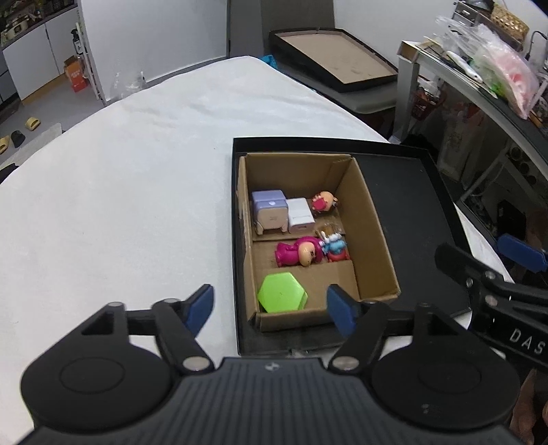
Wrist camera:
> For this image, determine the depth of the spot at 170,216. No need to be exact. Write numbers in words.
Thirty-eight centimetres.
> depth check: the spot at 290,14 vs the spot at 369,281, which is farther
The spot at 290,14.
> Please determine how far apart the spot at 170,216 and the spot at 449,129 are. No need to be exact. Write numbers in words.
Eighty-four centimetres.
